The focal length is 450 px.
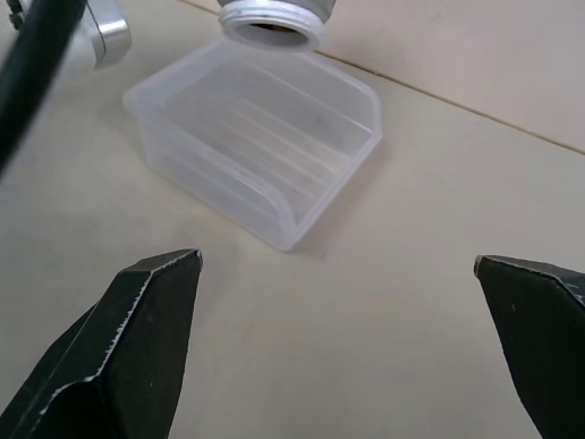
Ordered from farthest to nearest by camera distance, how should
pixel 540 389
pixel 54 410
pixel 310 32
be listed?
pixel 310 32, pixel 540 389, pixel 54 410

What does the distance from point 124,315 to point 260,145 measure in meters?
0.20

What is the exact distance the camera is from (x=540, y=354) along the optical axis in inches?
3.05

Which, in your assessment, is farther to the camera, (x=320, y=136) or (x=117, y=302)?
(x=320, y=136)

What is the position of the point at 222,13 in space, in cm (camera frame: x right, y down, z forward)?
(-2.9, -8.6, 18.6)

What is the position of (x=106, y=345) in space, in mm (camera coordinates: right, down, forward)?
(-26, 17, 62)

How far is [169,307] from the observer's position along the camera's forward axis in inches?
3.16

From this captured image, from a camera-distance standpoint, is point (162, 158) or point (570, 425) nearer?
point (570, 425)

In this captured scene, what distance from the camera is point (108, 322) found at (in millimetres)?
65

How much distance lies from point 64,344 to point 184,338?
29 millimetres

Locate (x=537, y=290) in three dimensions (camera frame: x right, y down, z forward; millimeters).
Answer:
(44, 13, 78)

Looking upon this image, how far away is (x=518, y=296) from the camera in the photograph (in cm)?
8.4

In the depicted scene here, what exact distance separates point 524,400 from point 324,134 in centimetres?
20.9

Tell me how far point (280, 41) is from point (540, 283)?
0.543ft

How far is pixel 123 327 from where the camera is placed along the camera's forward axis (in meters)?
0.07

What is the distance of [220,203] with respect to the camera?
0.738 feet

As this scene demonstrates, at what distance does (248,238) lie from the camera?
0.22 m

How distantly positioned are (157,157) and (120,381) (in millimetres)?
187

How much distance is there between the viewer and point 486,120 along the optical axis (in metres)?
0.31

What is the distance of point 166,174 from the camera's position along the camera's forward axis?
0.759 ft

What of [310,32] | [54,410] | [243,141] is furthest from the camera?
[243,141]

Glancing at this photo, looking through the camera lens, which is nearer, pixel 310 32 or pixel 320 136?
pixel 310 32
